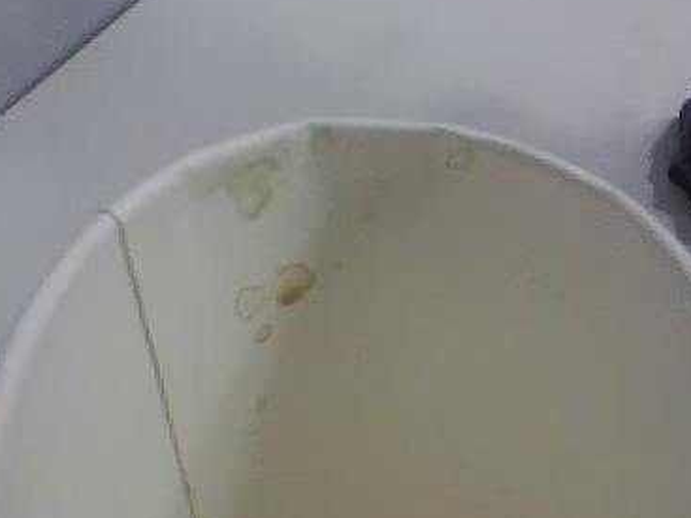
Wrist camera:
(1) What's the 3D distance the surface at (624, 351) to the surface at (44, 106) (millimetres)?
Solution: 326 millimetres.
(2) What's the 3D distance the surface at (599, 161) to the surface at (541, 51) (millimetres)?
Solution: 66 millimetres.
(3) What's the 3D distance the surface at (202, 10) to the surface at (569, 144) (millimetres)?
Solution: 171 millimetres.
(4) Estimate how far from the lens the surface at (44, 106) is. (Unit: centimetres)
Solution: 39.0 centimetres.
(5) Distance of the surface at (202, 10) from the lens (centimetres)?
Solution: 42.6 centimetres.
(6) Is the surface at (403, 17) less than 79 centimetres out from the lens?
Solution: Yes.
